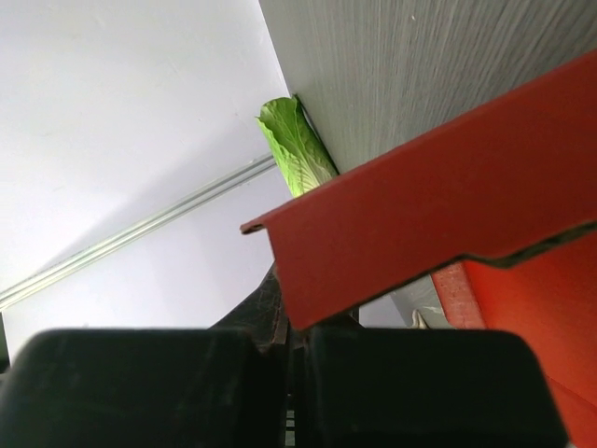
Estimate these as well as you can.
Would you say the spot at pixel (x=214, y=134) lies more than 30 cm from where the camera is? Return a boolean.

True

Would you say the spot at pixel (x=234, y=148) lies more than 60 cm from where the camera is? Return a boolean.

True

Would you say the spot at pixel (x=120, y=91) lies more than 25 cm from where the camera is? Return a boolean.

True

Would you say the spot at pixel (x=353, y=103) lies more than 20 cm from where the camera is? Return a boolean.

True

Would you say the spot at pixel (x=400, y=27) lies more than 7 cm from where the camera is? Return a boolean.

True

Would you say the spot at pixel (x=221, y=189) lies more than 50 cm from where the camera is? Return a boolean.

True

